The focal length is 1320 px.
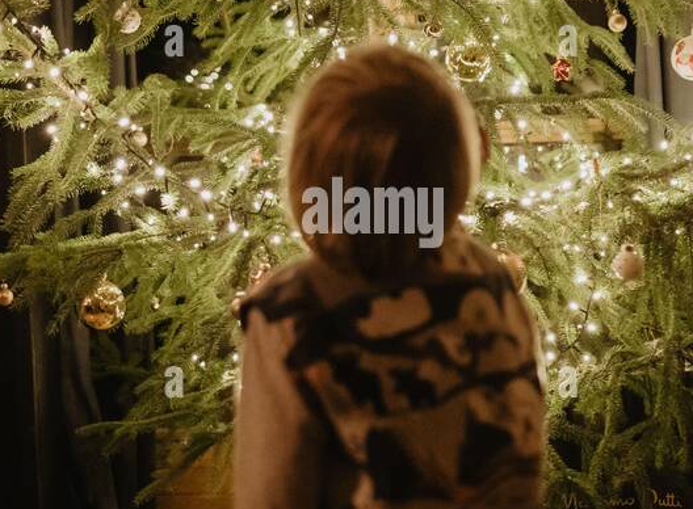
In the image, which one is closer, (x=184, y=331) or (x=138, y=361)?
(x=184, y=331)

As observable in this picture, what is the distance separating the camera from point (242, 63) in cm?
277

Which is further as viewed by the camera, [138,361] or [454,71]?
[138,361]

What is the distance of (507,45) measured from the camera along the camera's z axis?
8.58 ft

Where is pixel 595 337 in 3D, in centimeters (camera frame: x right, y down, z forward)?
(50, 17, 264)

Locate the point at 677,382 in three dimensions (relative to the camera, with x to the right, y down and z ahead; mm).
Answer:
(629, 243, 2496)

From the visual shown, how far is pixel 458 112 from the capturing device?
4.25 feet

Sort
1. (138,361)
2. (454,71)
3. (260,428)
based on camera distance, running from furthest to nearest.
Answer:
(138,361) > (454,71) > (260,428)

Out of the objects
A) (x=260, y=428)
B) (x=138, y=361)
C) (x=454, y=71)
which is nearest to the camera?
(x=260, y=428)

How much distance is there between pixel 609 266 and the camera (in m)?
2.54

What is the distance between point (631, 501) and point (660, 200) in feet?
2.90

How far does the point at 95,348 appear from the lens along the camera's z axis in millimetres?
3421

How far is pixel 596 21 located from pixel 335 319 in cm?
260

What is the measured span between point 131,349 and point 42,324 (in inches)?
14.0

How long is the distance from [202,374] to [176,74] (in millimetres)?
1381

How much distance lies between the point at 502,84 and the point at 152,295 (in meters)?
0.82

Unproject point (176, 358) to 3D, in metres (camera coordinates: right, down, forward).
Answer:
(-0.33, 0.21, 2.61)

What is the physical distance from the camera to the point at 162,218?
2603 mm

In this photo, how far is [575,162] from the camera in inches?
107

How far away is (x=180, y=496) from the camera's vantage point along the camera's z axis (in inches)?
147

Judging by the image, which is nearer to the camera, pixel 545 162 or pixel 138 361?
pixel 545 162

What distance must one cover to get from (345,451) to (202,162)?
1504mm

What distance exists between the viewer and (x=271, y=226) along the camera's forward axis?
2475mm
